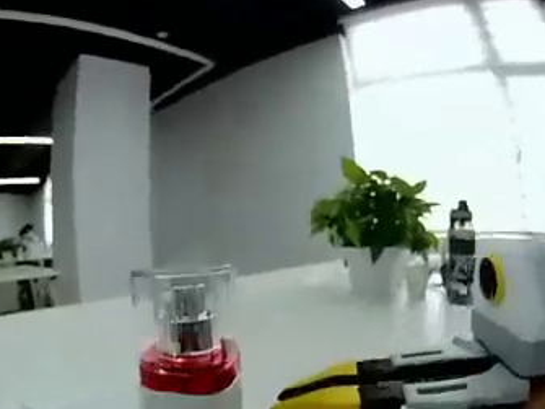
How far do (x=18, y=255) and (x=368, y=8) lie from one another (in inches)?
189.93

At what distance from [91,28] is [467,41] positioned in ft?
9.207

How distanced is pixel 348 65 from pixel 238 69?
1201 millimetres

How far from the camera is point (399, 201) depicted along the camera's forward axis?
913 mm

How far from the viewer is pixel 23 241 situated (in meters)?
3.730

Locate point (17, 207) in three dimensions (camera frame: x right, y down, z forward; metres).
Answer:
(-3.649, -0.142, 4.026)

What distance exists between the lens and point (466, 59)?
205.0 cm

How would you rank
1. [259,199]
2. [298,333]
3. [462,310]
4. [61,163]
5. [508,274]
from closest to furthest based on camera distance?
[508,274], [298,333], [462,310], [61,163], [259,199]

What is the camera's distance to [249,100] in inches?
127.21

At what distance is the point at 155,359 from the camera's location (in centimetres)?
11.4

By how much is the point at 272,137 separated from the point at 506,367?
2999mm

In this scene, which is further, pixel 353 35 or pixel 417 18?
pixel 353 35

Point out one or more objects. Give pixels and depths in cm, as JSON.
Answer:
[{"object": "potted plant", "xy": [378, 217], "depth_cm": 90.1}, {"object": "white table", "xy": [12, 372], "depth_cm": 33.9}, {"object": "dark bottle", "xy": [461, 251], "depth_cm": 74.9}]

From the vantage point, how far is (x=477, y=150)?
2.037m

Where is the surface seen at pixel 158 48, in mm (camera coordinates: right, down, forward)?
(-946, -1454, 2774)

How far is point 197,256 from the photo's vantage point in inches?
140.15

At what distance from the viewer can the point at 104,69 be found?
2.674 metres

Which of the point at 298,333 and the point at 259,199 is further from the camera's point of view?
the point at 259,199
